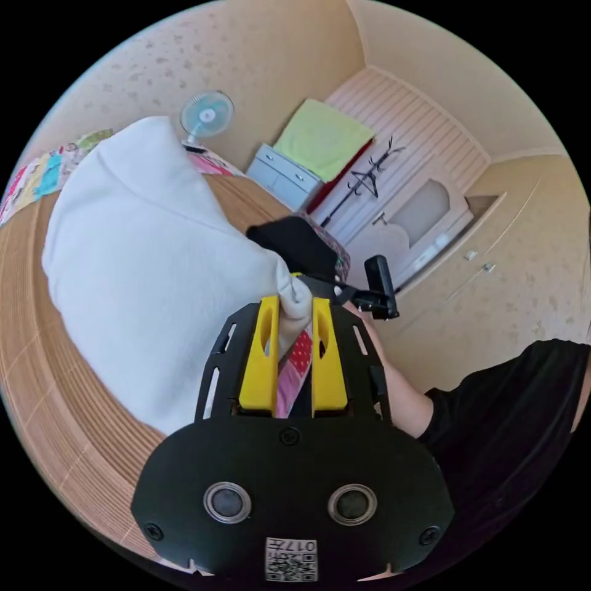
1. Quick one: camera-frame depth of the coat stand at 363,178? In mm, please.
I'd estimate 1654 mm.
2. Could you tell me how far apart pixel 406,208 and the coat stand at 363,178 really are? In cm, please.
Just about 61.8 cm.
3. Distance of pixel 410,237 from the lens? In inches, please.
Around 71.2 in.
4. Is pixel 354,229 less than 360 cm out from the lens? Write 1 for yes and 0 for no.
1
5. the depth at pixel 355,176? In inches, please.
Approximately 66.6 in.
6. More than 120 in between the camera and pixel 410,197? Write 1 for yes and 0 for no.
0
